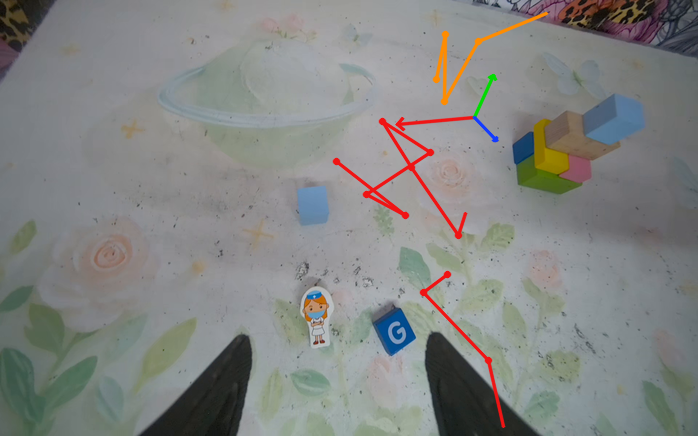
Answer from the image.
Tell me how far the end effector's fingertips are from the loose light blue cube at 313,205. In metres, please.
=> About 0.164 m
